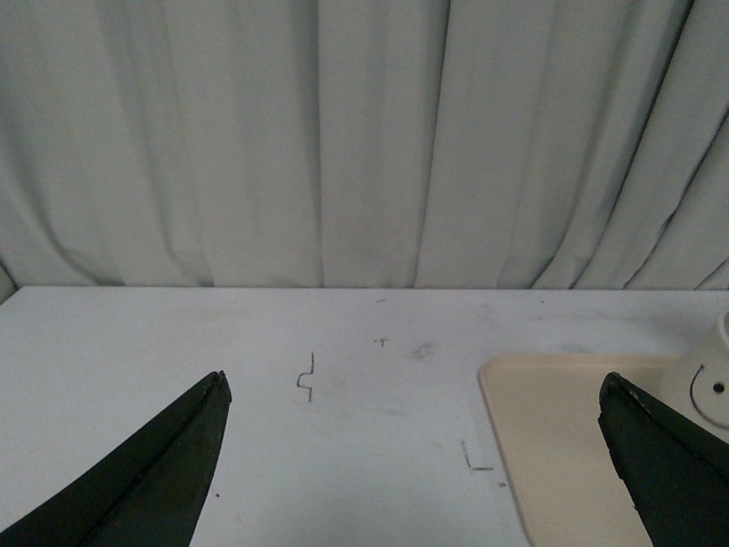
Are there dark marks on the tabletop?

Yes, there are a few dark marks on it.

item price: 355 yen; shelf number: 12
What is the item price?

355 yen

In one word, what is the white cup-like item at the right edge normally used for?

Drinking

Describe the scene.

A white tabletop with a few dark marks stands in front of a pale grey curtain. On the right is a beige board or tray, with a white object bearing a dark dot and a curved line partly in view. Two dark gripper fingers reach in from the lower left and lower right.

Compute the depth of the counter seen at (170, 329) in camera coordinates. Give it in meters. A rough figure will do. Tell me briefly.

Roughly 0.53 metres.

